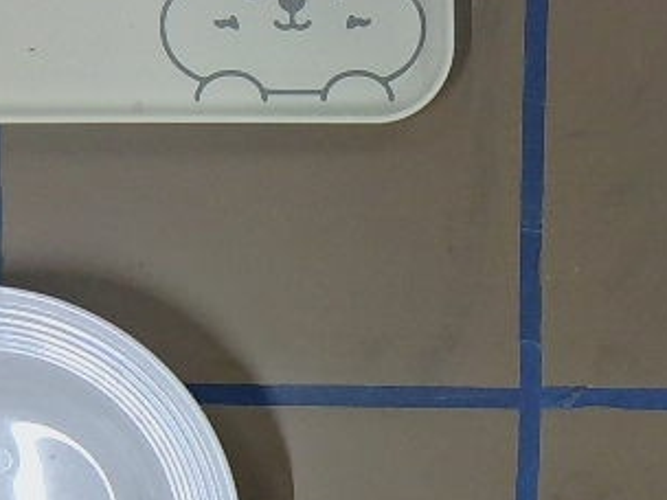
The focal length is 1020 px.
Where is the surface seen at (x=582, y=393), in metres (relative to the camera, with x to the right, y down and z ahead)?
(0.114, 0.066, 0.458)

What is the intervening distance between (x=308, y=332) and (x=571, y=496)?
0.474ft

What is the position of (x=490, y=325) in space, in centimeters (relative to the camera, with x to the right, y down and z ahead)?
(7.1, 3.4, 46.2)

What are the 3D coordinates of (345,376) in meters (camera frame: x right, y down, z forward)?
(0.005, 0.058, 0.472)

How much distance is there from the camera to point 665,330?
45.2cm

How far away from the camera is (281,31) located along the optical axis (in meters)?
0.47

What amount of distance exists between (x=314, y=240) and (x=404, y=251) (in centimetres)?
4.1

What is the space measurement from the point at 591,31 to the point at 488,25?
46mm

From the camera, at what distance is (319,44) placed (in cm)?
46.6

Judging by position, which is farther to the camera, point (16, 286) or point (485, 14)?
point (16, 286)

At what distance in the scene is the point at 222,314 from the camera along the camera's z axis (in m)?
0.48

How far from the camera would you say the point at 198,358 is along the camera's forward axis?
48.0cm

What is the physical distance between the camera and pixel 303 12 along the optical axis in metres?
0.47

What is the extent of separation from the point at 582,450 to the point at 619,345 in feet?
0.17

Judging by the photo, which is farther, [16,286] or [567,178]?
[16,286]

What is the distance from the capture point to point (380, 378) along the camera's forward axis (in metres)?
0.47

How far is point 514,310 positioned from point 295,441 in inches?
4.68

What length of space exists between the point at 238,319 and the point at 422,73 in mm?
139

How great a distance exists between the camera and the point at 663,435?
45.3 centimetres

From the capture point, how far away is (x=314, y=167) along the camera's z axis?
0.47 meters

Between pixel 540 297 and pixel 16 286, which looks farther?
pixel 16 286
